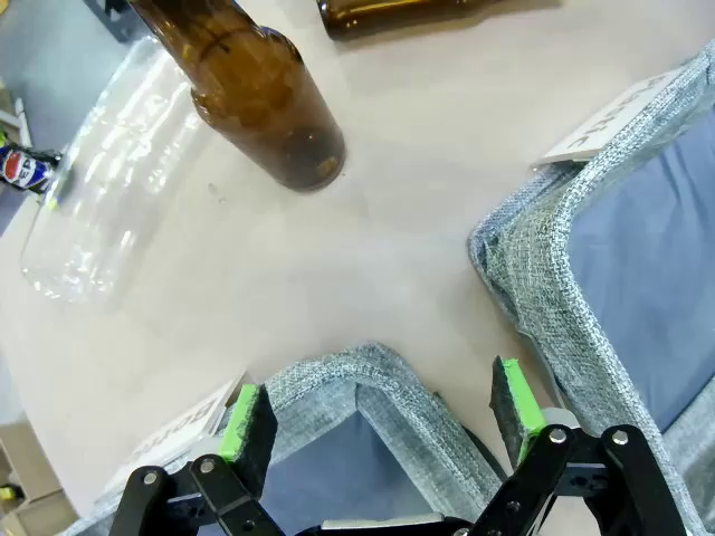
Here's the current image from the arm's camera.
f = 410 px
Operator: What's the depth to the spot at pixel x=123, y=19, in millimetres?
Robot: 1391 millimetres.
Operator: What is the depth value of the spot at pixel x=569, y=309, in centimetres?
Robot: 12.6 centimetres.
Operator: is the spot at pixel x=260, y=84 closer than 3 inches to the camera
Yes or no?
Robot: No.
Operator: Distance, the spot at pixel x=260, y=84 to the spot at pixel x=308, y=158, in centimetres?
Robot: 7.2 centimetres.
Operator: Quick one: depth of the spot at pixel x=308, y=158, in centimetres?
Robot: 22.2 centimetres.
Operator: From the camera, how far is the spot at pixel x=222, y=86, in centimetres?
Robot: 14.6 centimetres.
